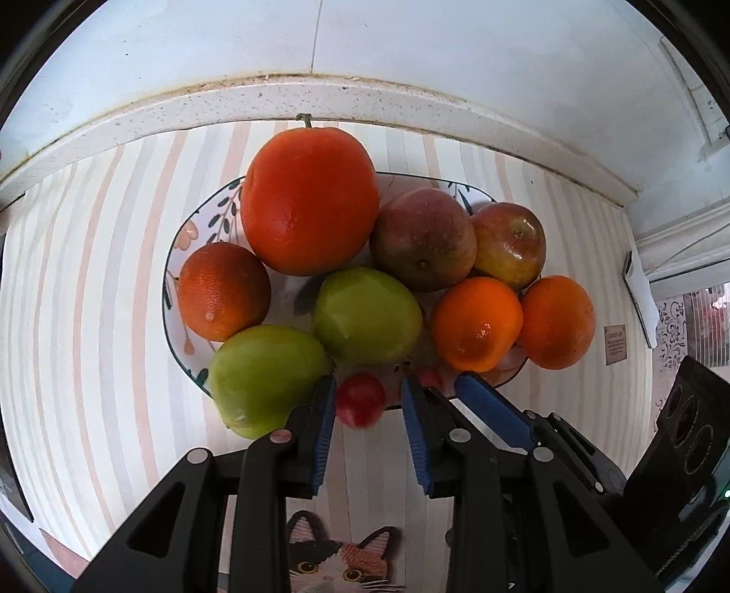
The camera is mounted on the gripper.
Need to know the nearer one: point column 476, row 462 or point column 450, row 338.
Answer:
Point column 476, row 462.
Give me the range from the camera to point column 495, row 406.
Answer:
13.4cm.
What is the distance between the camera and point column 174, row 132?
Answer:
18.1cm.
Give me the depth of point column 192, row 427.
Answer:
15.6cm.
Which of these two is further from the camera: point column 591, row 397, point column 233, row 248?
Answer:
Point column 591, row 397.
